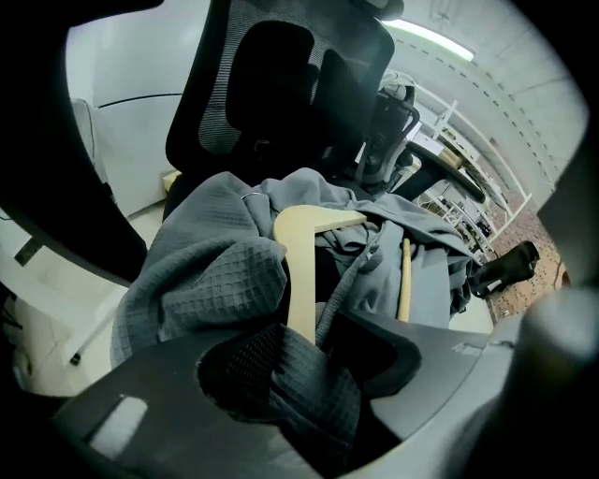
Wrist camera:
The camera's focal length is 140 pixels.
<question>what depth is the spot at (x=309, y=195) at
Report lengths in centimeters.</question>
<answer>The spot at (x=309, y=195) sits about 16.9cm away.</answer>
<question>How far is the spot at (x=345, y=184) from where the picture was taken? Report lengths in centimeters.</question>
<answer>It's roughly 41.3cm from the lens.</answer>
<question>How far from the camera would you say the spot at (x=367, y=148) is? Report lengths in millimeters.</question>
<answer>Estimated at 826mm.</answer>
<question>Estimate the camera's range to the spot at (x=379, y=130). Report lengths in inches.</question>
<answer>28.4in, roughly.</answer>
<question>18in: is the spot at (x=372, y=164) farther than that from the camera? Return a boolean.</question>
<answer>True</answer>
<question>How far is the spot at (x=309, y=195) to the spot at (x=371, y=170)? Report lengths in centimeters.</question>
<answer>Close to 103.0cm.</answer>
